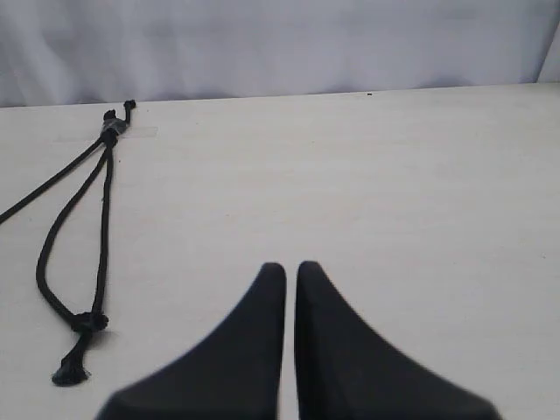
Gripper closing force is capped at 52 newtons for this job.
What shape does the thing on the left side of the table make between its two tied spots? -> A narrow closed loop
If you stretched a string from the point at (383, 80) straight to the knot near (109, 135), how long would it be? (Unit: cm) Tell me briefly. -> It's about 43.0 centimetres.
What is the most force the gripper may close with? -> 52 newtons
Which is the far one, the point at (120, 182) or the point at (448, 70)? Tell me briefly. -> The point at (448, 70), by depth.
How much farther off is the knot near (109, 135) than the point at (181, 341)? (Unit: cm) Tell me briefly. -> By about 26.1 centimetres.
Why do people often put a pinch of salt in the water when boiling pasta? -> It seasons the pasta as it cooks.
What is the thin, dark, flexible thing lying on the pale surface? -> A knotted black rope
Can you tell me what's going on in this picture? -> A knotted black rope lies on the left of a mostly empty pale tabletop, with dark gripper fingers reaching in from the bottom.
